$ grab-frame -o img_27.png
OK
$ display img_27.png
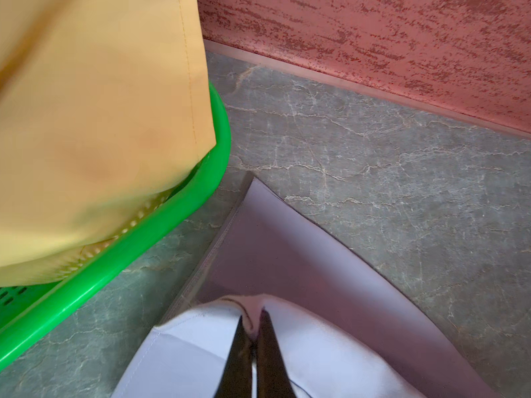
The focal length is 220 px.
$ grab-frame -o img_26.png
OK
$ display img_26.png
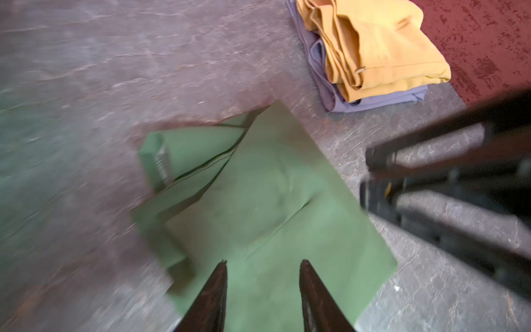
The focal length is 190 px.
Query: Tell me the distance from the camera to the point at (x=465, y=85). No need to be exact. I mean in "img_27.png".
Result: 0.35 m
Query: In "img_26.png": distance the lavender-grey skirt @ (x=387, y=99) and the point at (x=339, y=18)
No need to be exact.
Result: 0.14 m
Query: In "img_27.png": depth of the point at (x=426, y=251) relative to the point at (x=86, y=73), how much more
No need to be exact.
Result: 0.17 m
